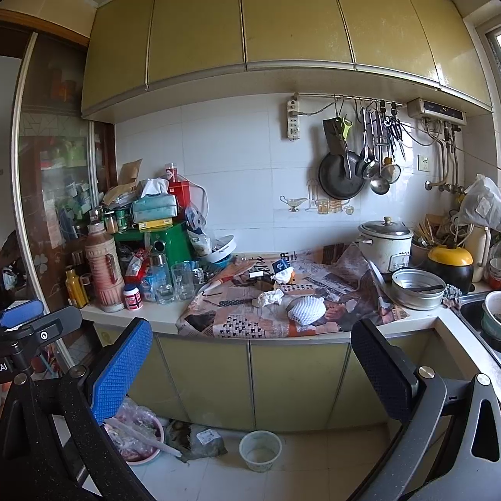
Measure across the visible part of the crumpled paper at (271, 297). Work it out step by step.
True span ≈ 9.2 cm
Edges: (256, 299), (283, 296)
Span in pixels = √((283 - 256)² + (299 - 296)²) = 27 px
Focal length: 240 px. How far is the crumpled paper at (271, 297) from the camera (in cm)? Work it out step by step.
Depth = focal length · true span / span in pixels = 240 · 9.2 / 27 = 81.8 cm
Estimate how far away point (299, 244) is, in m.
1.136
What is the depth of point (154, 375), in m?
0.835
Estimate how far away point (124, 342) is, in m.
0.087
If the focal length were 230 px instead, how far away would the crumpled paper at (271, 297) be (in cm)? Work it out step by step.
Depth = focal length · true span / span in pixels = 230 · 9.2 / 27 = 78.4 cm
